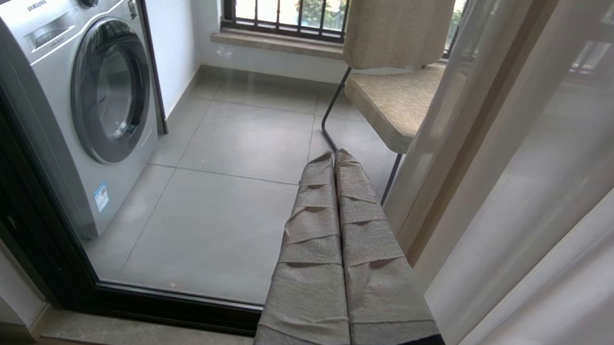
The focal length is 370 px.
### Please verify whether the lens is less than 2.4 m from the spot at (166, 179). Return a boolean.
true

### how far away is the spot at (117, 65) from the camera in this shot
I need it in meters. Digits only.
1.20

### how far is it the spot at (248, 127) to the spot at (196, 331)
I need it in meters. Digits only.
1.02

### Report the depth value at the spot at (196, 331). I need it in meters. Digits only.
1.07

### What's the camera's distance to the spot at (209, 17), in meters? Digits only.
1.91

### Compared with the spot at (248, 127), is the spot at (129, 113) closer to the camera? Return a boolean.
true

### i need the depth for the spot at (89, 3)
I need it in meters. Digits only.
1.03

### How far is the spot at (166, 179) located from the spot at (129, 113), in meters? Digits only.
0.33

